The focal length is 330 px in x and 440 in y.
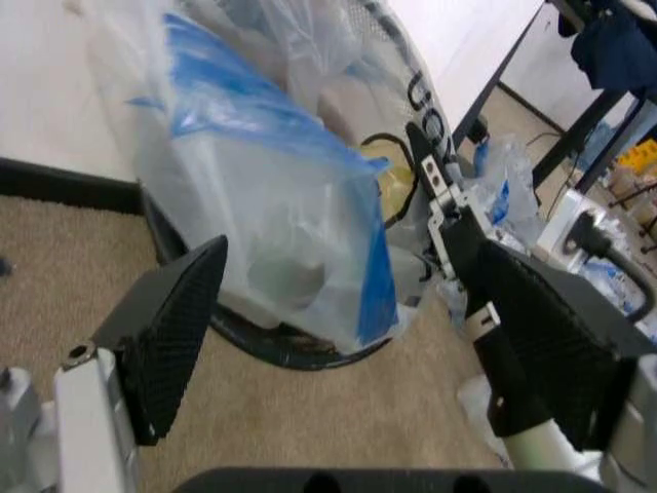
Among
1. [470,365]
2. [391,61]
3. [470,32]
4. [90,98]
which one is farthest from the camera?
[470,365]

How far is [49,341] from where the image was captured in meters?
0.418

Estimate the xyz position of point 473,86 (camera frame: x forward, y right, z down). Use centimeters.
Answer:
(65.0, 28.4, -24.0)

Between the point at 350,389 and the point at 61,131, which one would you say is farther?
the point at 350,389

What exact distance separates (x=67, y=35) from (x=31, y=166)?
16.8cm

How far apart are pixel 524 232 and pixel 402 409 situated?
66.8cm

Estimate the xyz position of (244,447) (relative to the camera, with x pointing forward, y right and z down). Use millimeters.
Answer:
(474, -120, 211)

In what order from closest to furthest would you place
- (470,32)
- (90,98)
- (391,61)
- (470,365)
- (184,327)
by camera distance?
(184,327), (391,61), (90,98), (470,32), (470,365)

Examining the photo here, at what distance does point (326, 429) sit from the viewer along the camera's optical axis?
55.4cm

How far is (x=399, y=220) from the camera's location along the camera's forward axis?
27.7cm

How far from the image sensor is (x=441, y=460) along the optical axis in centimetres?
64.4

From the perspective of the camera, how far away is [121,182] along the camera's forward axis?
20.63 inches

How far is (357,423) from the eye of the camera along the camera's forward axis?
0.590 meters

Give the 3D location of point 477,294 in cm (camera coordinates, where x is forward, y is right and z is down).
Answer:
(23.0, 10.3, 2.3)

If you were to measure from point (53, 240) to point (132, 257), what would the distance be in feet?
0.335

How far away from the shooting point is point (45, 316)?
42.8cm

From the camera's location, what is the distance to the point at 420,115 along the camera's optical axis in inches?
10.85

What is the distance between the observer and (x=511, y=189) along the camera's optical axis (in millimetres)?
1018

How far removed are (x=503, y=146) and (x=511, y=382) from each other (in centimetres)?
104.2

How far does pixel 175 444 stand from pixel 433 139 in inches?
16.49

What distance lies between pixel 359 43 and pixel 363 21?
13 millimetres

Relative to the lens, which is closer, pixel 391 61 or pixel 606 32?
pixel 391 61

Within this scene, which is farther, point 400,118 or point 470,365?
point 470,365
